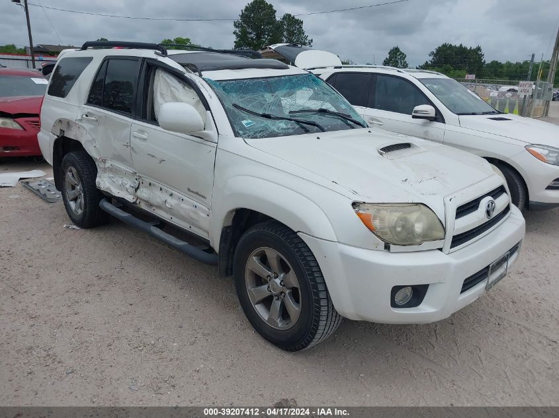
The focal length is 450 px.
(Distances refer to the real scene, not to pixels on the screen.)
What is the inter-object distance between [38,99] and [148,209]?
5750 millimetres

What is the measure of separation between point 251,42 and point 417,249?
68.1 meters

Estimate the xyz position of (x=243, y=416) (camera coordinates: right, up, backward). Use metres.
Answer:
(-0.20, -1.12, -2.44)

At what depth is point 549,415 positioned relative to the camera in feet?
7.99

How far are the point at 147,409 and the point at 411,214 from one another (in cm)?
177

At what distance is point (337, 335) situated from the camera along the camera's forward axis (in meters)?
3.16

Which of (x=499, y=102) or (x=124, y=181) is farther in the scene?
(x=499, y=102)

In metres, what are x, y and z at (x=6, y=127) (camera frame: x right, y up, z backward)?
(-4.45, 1.34, -7.38)

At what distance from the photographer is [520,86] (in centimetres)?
1686

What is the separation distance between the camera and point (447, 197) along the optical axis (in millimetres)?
2549

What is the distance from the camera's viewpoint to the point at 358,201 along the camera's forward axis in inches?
94.9

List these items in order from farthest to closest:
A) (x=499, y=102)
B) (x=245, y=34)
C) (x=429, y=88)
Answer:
1. (x=245, y=34)
2. (x=499, y=102)
3. (x=429, y=88)

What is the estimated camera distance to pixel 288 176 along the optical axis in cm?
267

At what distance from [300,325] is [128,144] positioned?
7.50 feet

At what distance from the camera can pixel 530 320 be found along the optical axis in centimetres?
336

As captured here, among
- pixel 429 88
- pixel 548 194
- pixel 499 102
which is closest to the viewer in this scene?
pixel 548 194

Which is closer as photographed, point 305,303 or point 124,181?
point 305,303

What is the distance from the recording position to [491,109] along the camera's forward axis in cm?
619

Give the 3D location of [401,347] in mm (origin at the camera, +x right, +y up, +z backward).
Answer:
(817, -928, -3035)

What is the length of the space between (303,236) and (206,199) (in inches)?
38.9

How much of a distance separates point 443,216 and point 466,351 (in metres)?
1.10

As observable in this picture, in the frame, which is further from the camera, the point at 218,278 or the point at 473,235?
the point at 218,278

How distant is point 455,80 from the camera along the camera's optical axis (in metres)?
6.59
